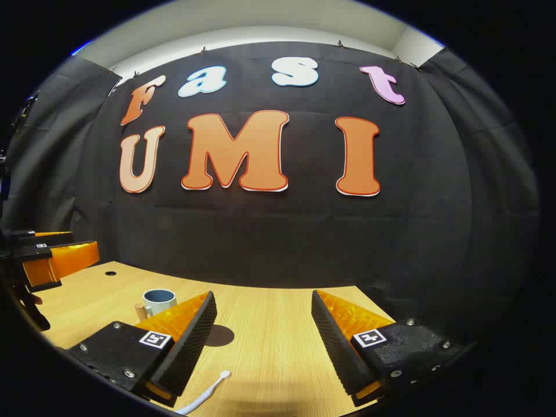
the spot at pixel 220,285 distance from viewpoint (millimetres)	626
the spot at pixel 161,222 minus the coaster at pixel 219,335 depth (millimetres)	294
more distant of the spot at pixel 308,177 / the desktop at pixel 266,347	spot at pixel 308,177
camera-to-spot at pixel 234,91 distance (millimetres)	536
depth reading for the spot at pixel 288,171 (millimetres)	543
